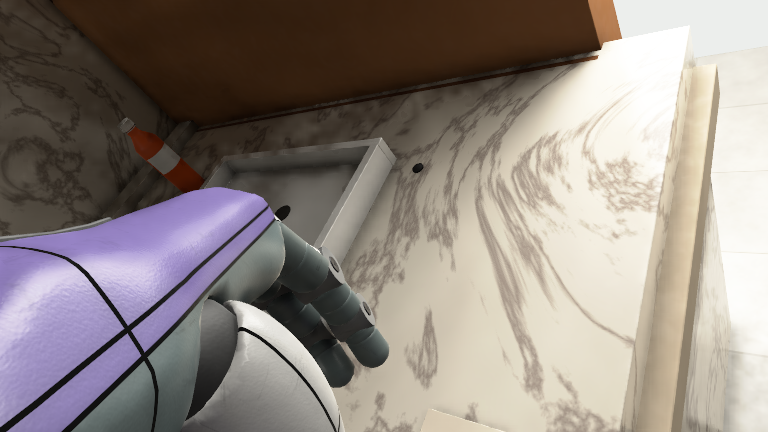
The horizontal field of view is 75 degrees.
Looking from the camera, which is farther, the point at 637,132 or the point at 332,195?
the point at 332,195

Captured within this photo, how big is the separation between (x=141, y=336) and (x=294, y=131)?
114.9cm

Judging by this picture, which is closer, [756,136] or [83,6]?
[83,6]

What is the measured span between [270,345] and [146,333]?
0.025 metres

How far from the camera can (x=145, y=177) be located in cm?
142.0

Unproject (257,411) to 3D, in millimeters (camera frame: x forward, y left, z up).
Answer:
(83, 21, -33)

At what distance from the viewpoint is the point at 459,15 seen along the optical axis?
84.9 centimetres

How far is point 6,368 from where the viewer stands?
53 millimetres

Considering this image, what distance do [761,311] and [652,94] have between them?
92.4cm

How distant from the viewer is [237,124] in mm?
1398

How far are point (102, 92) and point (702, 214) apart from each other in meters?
1.487

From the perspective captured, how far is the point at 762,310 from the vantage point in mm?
1261

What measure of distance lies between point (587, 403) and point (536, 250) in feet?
0.642

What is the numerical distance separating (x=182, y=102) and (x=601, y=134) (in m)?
1.212

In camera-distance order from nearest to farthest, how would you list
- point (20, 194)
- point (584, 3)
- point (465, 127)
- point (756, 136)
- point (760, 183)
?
point (584, 3) < point (465, 127) < point (20, 194) < point (760, 183) < point (756, 136)

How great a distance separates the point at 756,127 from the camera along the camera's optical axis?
1.596 metres

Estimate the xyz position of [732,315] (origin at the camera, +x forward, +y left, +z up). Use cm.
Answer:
(128.9, -90.3, -25.8)

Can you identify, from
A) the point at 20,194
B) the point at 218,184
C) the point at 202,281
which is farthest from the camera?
the point at 20,194

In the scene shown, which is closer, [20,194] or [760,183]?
[20,194]

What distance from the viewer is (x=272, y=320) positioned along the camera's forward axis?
9.5 cm

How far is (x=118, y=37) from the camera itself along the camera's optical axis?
132.8 centimetres

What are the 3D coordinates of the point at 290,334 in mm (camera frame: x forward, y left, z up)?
(97, 18, -23)

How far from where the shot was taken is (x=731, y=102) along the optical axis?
5.594 ft
